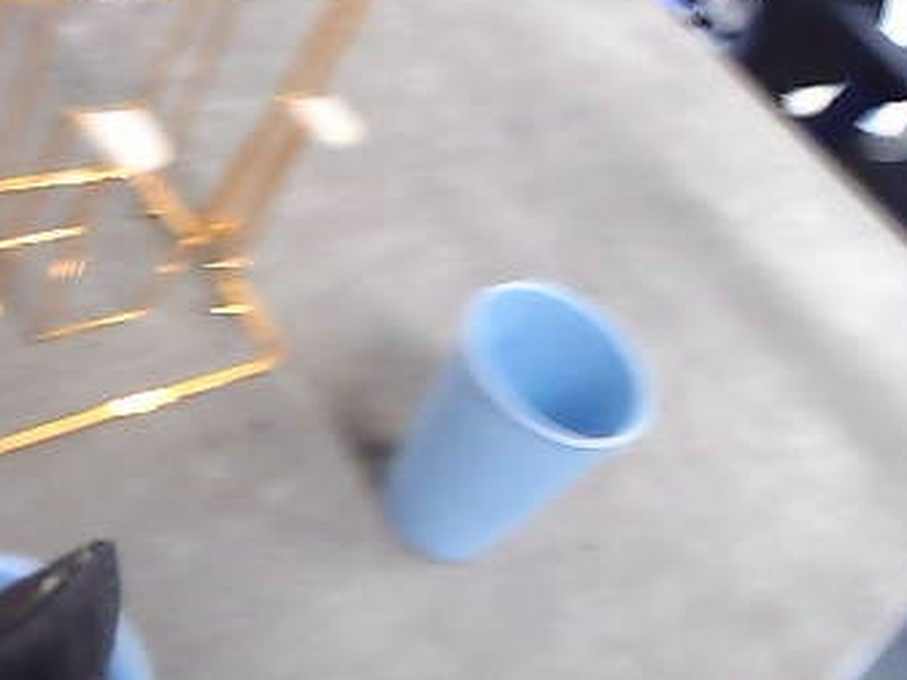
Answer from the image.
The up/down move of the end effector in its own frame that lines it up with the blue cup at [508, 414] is 109 mm down.
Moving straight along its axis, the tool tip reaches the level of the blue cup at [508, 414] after 281 mm.
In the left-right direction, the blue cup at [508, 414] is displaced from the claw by 9 mm to the left.
